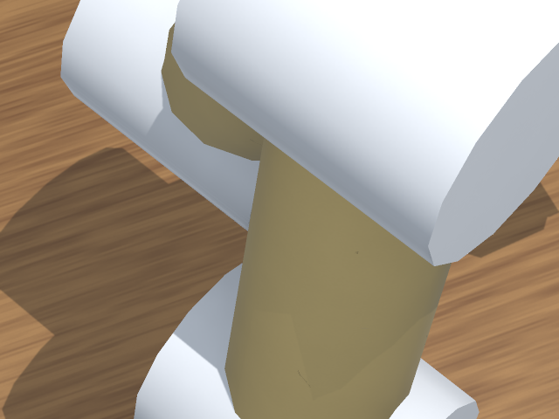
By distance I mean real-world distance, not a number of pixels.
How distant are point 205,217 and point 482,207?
0.439m

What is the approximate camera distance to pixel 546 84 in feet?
1.674

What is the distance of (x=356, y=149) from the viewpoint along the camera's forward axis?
1.681 feet

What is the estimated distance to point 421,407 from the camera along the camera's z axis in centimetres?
67.3

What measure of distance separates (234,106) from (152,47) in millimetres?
143

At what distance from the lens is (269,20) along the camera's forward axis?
1.691 ft

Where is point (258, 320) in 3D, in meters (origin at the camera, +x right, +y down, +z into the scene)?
(-0.007, 0.036, 0.626)

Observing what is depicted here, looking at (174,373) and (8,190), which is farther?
(8,190)

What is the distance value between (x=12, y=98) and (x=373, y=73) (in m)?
0.523

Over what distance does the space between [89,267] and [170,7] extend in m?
0.294

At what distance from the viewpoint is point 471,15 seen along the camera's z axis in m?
0.499

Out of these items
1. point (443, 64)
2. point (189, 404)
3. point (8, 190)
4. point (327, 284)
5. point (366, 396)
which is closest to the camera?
point (443, 64)

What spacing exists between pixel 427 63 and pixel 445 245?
0.057m

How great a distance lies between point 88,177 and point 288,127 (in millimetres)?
460

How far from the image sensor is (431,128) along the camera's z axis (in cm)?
49.7

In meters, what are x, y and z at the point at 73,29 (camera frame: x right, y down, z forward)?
(-0.074, -0.065, 0.697)

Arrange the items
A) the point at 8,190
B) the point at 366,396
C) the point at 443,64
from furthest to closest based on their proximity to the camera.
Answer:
the point at 8,190 > the point at 366,396 > the point at 443,64

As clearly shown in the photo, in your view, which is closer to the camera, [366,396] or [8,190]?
[366,396]

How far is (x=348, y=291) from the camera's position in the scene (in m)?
0.586

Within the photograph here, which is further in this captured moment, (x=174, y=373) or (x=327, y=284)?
(x=174, y=373)

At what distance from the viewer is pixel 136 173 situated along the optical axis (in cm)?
97.8

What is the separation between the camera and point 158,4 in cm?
68.3

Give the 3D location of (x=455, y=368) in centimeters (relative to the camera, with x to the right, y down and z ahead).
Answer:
(8.4, 7.6, 92.6)
